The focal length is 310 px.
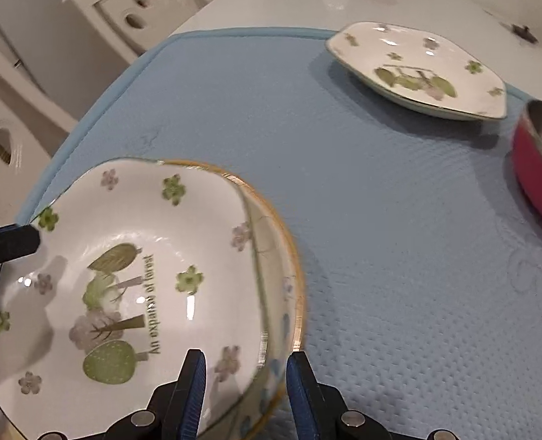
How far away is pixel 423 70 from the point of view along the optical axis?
0.28 metres

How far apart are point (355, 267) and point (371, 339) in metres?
0.04

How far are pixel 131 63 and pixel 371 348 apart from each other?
20.01 inches

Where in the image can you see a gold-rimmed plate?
(290, 287)

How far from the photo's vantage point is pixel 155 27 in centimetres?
47.5

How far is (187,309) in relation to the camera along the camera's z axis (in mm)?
139

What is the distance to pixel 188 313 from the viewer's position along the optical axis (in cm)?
13.8

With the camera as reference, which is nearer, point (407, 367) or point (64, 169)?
point (407, 367)

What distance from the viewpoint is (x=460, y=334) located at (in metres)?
0.15

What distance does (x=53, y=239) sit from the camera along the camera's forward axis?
0.537 feet

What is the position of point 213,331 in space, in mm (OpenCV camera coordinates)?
(-25, 48, 128)

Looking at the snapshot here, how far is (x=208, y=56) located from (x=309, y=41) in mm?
117

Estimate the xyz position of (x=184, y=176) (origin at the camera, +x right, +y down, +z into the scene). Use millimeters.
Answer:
(-44, -24, 158)

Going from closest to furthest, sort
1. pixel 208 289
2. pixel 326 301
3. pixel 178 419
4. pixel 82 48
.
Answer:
pixel 178 419, pixel 208 289, pixel 326 301, pixel 82 48

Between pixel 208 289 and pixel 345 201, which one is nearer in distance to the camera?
pixel 208 289

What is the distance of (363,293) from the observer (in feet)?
0.54

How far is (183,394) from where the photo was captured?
0.253 ft

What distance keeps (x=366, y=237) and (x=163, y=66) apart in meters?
0.30
